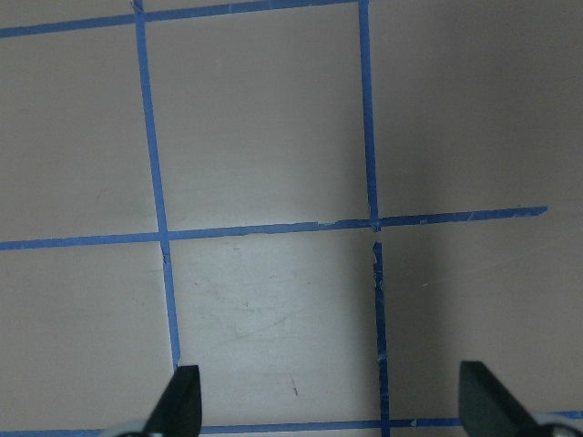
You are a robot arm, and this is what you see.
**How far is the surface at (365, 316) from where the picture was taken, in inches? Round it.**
I'd say 19 inches.

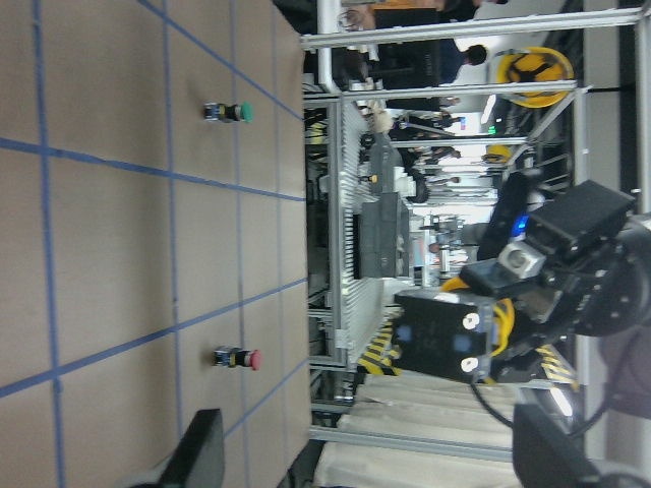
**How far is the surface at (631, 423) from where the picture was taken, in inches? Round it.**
I'd say 19 inches.

